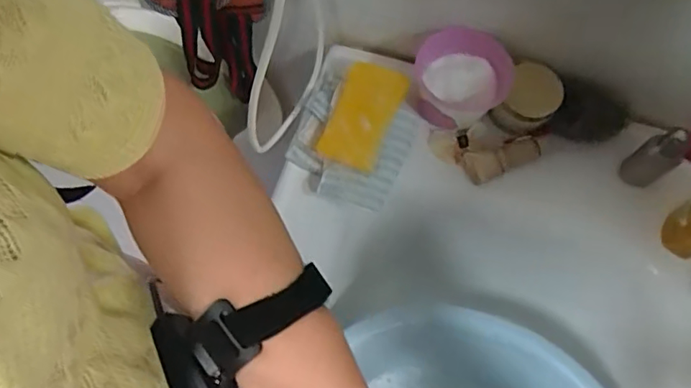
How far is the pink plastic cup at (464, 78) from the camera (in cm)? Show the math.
Edges: (463, 26), (463, 129)
Real size ≈ 10.2 cm
Apparent size = 129 − 26 = 103 px
Focal length ≈ 540 px
Depth = focal length × real size ÷ apparent size = 540 × 10.2 ÷ 103 = 53.5 cm
